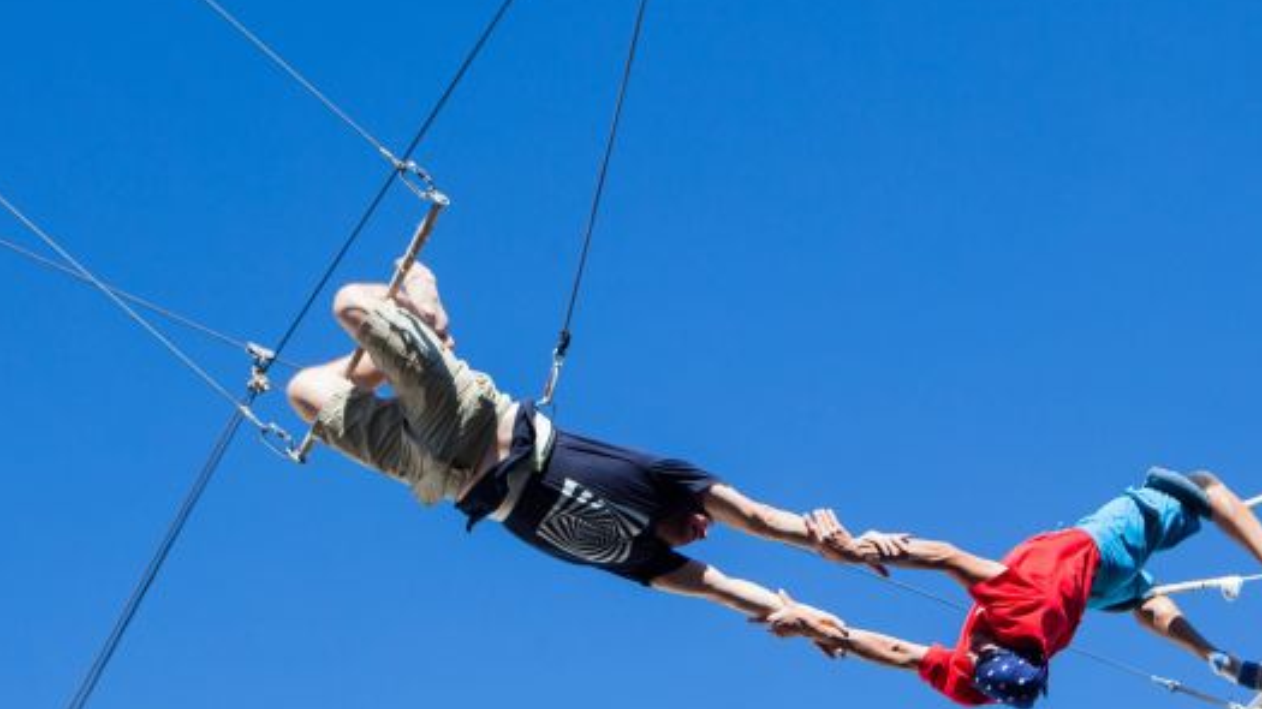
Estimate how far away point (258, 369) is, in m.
8.734
